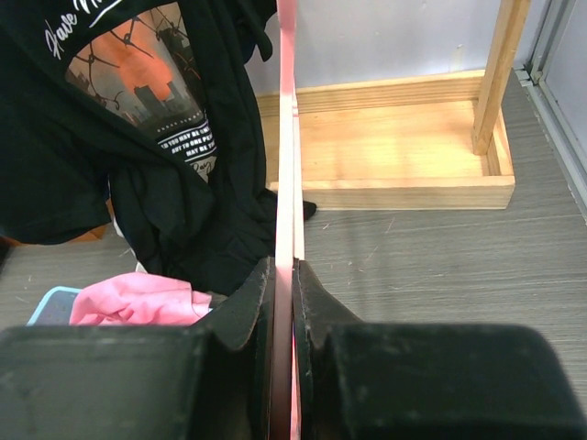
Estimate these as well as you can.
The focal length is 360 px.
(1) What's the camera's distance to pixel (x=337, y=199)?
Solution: Close to 0.528 m.
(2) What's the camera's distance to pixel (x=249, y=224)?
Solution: Close to 0.494 m.
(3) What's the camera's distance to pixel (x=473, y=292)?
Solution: Close to 0.434 m.
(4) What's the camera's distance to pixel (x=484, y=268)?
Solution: Close to 0.447 m.
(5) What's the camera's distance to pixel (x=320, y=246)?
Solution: Close to 0.522 m.
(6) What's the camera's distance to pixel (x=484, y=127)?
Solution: Close to 0.491 m.
